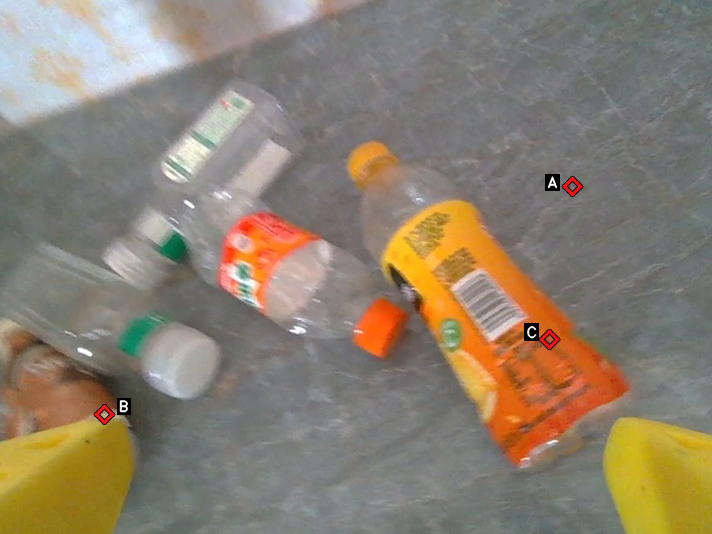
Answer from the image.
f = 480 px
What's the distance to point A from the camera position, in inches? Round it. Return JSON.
{"estimate_in": 12}
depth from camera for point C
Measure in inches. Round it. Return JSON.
{"estimate_in": 8}
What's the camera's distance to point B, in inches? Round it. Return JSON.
{"estimate_in": 11}
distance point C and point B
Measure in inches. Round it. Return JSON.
{"estimate_in": 9}
